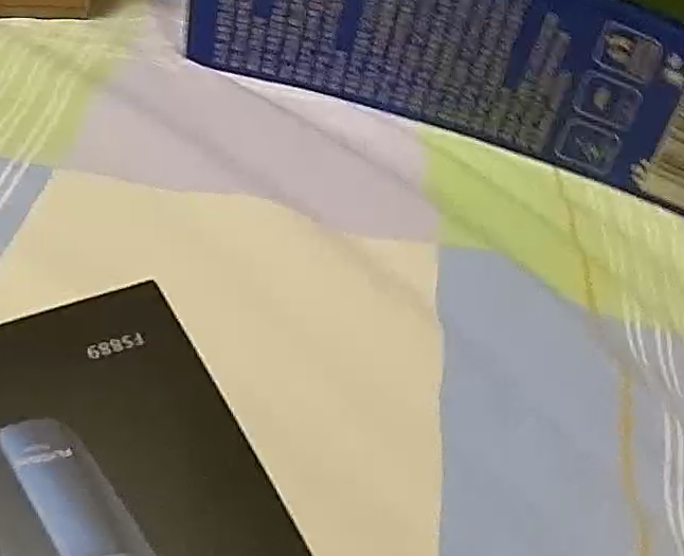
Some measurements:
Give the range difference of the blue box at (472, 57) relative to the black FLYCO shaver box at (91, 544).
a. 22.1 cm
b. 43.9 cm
a

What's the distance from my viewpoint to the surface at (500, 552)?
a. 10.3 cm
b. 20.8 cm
b

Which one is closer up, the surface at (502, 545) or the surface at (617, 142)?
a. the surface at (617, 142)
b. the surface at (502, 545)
b

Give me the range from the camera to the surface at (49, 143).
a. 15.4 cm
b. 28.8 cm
b

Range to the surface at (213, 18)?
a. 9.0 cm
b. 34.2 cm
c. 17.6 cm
b

